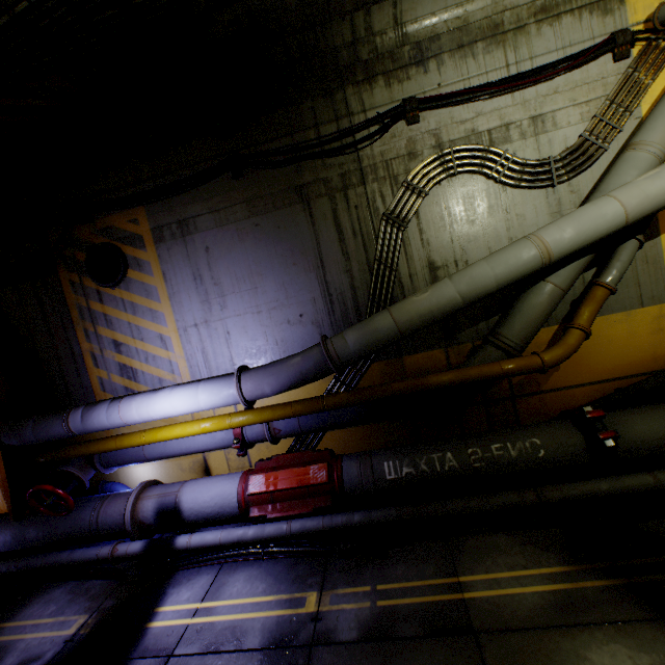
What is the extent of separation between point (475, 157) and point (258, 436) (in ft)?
18.4

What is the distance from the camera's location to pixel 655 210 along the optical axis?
13.2ft

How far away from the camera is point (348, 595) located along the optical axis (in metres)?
3.59

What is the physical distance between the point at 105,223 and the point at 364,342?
5.36 m

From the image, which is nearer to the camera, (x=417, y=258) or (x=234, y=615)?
(x=234, y=615)

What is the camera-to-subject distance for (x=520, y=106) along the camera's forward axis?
5.07 meters

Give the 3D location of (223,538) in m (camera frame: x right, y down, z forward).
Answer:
(-1.52, 2.89, 4.66)

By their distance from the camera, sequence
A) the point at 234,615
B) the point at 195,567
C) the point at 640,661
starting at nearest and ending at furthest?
the point at 640,661 → the point at 234,615 → the point at 195,567

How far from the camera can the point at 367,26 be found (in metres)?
5.05

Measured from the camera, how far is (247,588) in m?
4.02

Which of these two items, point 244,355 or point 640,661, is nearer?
point 640,661

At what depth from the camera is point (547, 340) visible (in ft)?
17.7

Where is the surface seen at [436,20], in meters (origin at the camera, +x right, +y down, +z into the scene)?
(1.58, -4.74, 5.04)

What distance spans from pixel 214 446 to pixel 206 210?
409cm

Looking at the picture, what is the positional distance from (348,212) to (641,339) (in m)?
5.05

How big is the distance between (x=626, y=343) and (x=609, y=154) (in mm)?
2897

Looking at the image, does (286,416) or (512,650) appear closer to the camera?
(512,650)

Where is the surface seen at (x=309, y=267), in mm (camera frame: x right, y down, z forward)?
(-405, -1125, 5758)

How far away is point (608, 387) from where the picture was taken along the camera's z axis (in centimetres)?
535

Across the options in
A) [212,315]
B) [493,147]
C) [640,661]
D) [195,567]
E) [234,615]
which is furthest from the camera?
[212,315]

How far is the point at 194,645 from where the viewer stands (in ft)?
11.3

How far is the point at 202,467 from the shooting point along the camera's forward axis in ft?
21.2

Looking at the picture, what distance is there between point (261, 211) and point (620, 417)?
6152mm
